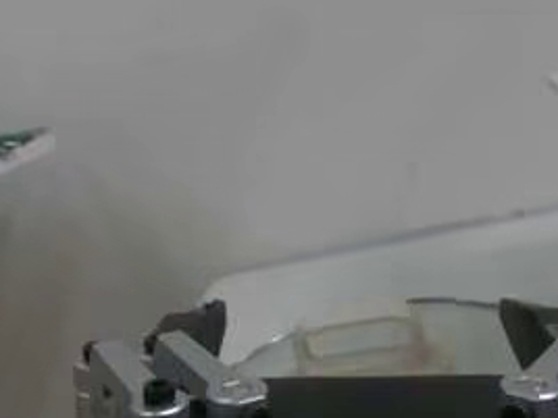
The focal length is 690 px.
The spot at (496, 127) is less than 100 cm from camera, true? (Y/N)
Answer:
Y.
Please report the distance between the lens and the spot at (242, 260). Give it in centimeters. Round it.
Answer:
Approx. 81 cm.
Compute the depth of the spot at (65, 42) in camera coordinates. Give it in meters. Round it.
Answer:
Approx. 0.78 m.
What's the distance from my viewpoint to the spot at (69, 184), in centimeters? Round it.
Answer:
Approx. 83 cm.
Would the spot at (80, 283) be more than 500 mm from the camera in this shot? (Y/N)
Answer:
Y.
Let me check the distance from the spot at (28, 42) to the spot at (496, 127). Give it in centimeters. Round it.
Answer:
Approx. 53 cm.
